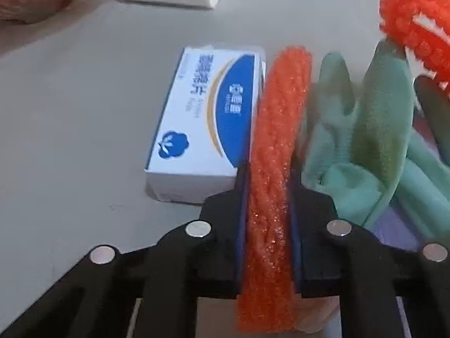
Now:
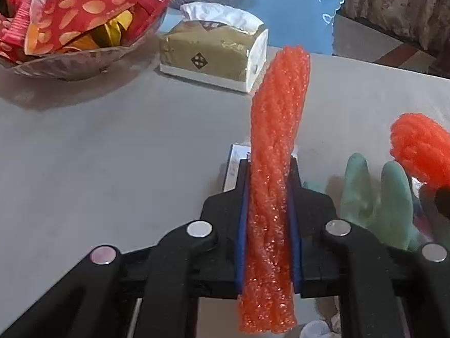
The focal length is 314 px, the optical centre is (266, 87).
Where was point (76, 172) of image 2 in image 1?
[26, 105]
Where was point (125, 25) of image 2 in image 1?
out of view
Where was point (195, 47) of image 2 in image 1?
out of view
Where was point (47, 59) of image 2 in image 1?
out of view
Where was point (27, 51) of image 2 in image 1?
out of view
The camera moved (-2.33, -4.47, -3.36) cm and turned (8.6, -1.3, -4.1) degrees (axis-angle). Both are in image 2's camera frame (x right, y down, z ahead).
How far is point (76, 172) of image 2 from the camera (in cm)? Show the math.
In image 1: (26, 105)
Lens distortion: too large to triangulate
Estimated depth ~ 23.5 cm
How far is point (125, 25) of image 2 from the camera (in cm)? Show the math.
In image 1: out of view, so can't triangulate
Estimated depth ~ 36.9 cm
